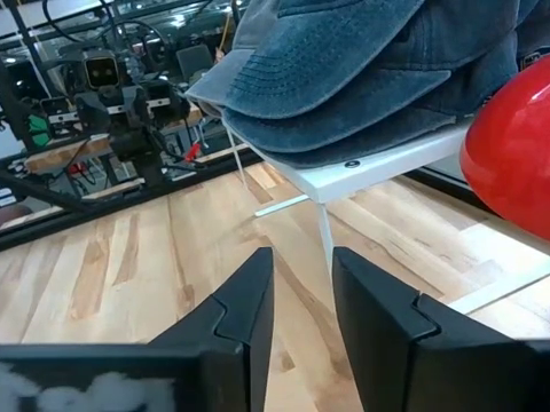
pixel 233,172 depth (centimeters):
77
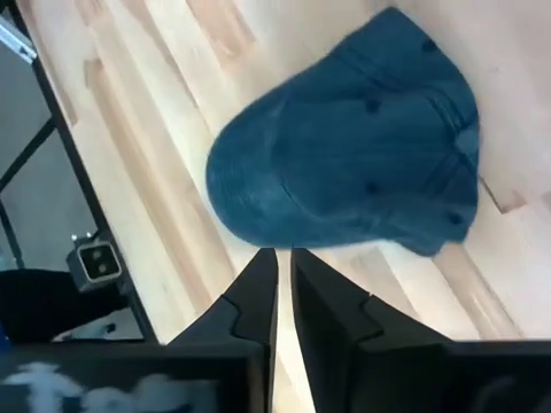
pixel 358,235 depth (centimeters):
30
